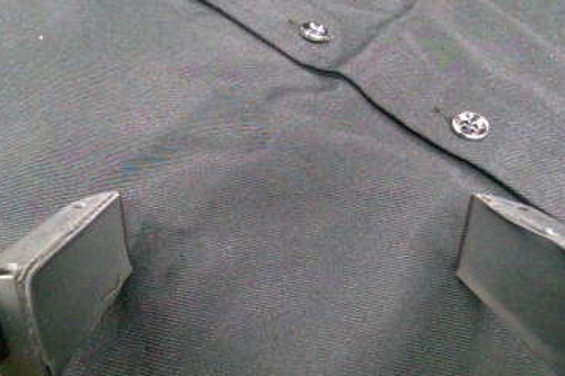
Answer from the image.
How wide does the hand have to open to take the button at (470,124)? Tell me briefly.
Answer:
1.2 centimetres
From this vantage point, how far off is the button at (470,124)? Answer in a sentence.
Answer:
The depth is 11.2 centimetres.
